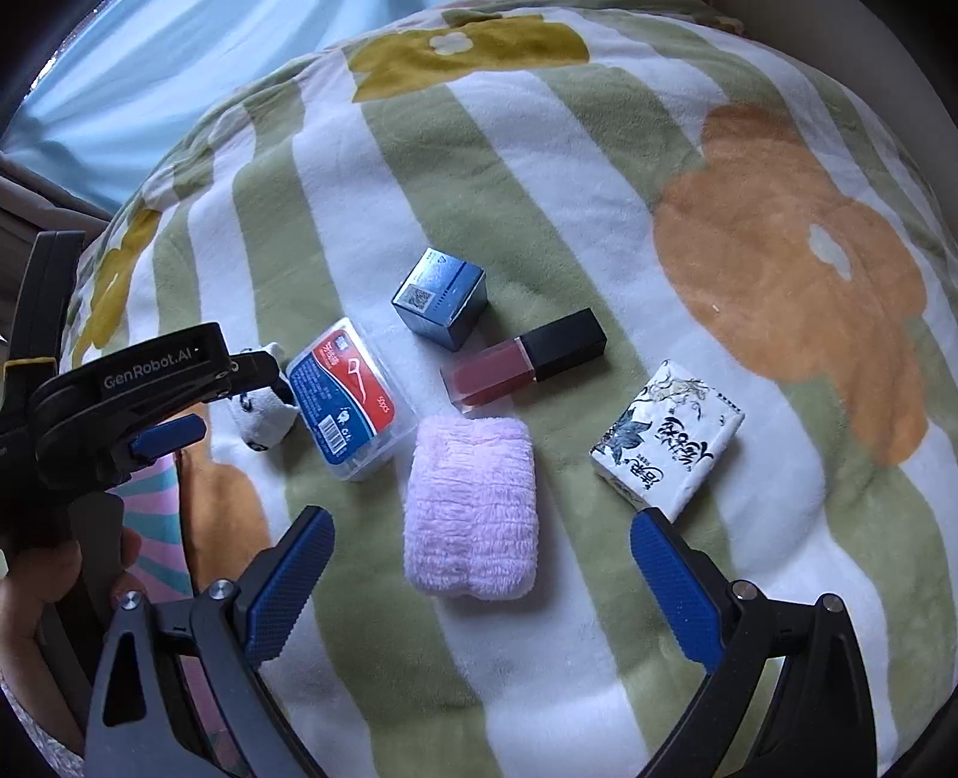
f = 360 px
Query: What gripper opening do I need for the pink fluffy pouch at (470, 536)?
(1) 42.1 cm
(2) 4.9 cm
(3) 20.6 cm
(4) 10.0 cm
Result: 2
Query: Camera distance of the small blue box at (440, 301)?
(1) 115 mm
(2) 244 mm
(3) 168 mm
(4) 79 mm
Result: 3
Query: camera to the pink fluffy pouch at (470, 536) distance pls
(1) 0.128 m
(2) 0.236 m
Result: 1
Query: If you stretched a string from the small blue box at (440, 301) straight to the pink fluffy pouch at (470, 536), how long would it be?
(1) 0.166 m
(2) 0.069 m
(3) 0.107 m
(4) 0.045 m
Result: 3
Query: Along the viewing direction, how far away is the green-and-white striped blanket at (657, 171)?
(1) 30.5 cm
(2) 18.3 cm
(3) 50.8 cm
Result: 2
